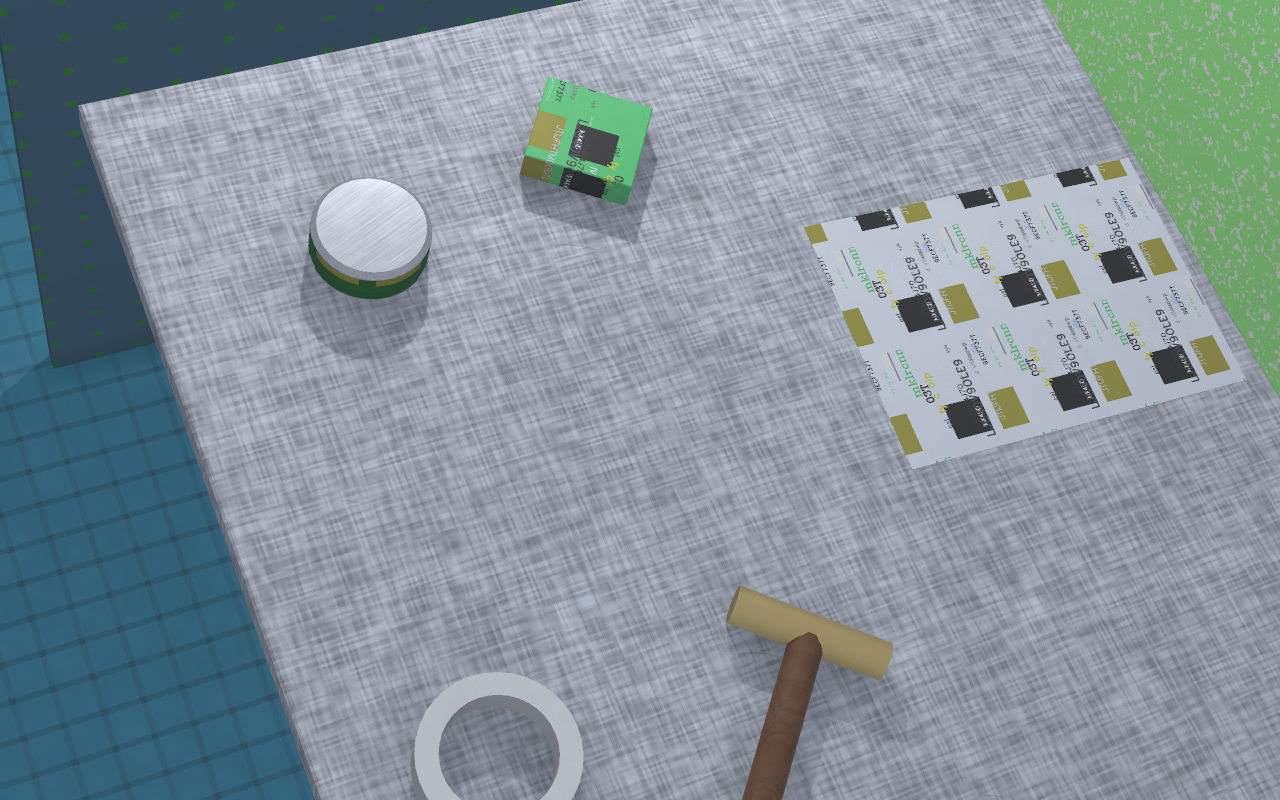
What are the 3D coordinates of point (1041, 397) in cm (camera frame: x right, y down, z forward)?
(30.0, -0.2, 138.2)

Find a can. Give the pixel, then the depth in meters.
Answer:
[369,238], 1.285 meters

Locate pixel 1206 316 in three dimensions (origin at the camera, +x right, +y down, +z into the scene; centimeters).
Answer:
(44.4, -6.5, 144.8)

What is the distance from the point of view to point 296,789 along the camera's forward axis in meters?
2.034

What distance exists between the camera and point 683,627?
1.239 metres

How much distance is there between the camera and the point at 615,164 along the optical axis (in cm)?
136.7

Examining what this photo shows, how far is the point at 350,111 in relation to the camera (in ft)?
4.501

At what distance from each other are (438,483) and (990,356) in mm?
433

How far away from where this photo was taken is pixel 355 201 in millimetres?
1297

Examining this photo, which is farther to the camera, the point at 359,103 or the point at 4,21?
the point at 4,21

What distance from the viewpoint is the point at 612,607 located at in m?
1.235

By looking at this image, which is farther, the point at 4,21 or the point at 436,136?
the point at 4,21

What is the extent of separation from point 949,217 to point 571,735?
53.1cm

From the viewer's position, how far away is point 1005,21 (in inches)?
60.85

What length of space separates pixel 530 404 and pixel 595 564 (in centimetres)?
12.6

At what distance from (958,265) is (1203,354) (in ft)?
0.667

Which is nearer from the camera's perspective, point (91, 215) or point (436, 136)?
point (436, 136)

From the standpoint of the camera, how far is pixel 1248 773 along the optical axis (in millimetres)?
1276
